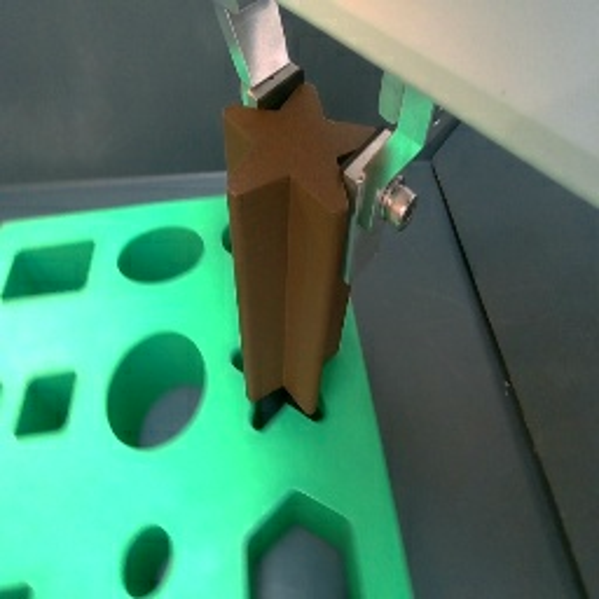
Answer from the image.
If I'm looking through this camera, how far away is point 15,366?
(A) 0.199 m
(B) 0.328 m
(A) 0.199 m
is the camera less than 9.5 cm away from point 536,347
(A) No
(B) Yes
(A) No
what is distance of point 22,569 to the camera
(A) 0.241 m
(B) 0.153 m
(B) 0.153 m
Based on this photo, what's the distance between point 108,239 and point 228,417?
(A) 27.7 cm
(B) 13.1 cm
(B) 13.1 cm
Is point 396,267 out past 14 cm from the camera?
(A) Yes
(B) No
(A) Yes
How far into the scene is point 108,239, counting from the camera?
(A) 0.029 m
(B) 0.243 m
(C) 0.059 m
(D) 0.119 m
(B) 0.243 m
